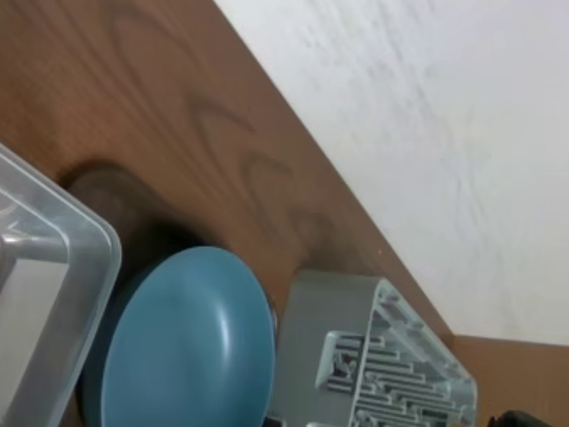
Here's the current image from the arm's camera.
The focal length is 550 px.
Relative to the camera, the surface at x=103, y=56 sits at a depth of 406 millimetres.
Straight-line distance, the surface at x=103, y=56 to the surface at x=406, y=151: 378 millimetres.
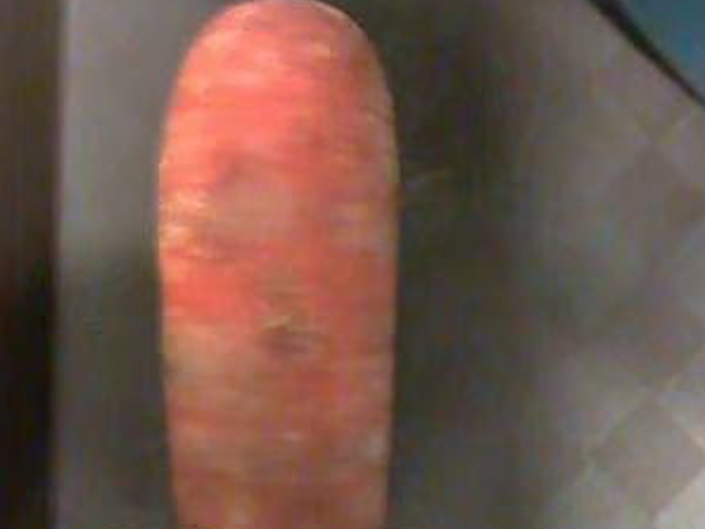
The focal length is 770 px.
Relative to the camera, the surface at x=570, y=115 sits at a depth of 113 millimetres.
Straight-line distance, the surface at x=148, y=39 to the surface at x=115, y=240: 28 millimetres.
